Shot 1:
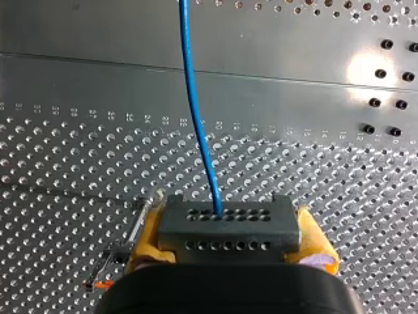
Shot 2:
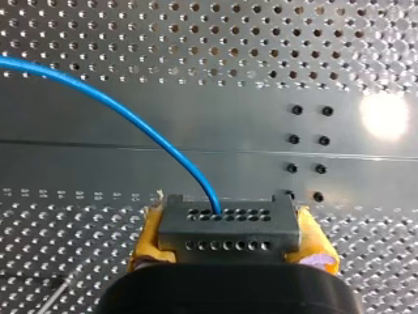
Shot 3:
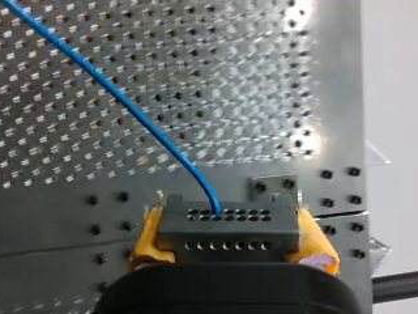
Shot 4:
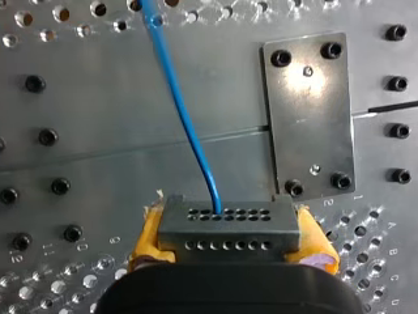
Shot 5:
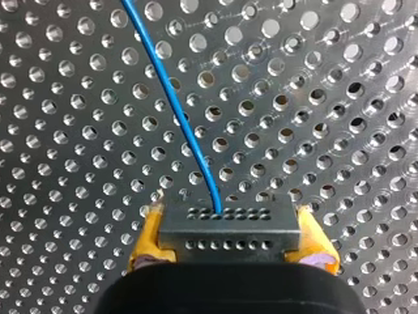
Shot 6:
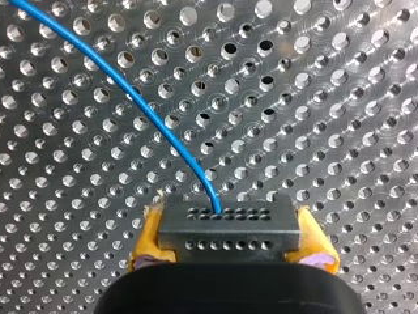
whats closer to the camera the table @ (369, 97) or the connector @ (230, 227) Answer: The connector
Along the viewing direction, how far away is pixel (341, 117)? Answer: 234 mm
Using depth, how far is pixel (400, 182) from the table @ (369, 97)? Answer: 65 mm
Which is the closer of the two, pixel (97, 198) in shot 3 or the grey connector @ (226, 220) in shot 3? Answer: The grey connector @ (226, 220) in shot 3
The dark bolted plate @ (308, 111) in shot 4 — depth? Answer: 238 mm
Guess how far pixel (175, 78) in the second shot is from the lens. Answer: 401 mm
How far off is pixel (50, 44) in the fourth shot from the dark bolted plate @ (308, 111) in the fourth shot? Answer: 153 mm
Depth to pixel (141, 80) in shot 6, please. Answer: 236 mm
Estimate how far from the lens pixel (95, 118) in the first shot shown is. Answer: 441 mm
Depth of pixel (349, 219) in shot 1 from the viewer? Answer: 469 mm
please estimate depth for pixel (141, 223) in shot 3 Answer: 402 mm
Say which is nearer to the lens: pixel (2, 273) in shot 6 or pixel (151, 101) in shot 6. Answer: Pixel (151, 101) in shot 6
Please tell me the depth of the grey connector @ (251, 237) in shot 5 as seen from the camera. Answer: 111 mm
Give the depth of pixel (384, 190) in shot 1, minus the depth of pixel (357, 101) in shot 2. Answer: 65 mm
